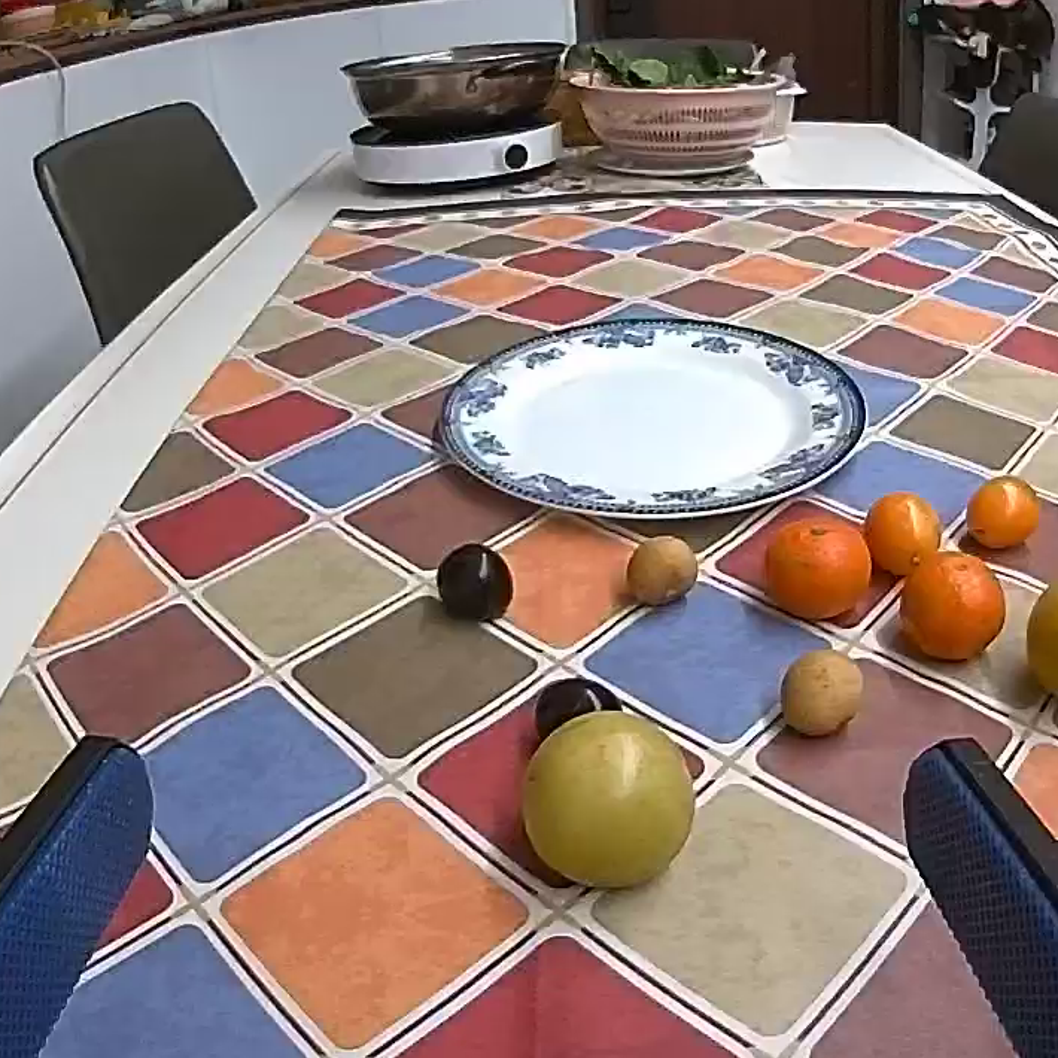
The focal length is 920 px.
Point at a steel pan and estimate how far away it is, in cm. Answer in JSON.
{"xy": [453, 93], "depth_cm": 92.8}
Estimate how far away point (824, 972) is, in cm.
21.1
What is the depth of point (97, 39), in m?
1.454
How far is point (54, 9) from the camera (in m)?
1.573
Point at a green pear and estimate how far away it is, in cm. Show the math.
Location: (607, 800)
Opposite edges: (522, 799), (693, 799)
Apparent size = 693 - 522 = 171 px
True size ≈ 4.6 cm
Distance = focal length × true size / apparent size = 920 × 4.6 / 171 = 24.7 cm
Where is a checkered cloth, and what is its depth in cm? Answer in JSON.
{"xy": [391, 905], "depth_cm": 24.3}
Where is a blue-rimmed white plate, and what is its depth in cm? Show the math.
Location: (815, 376)
Opposite edges: (440, 420), (866, 420)
Apparent size = 866 - 440 = 426 px
True size ≈ 21.8 cm
Distance = focal length × true size / apparent size = 920 × 21.8 / 426 = 47.1 cm
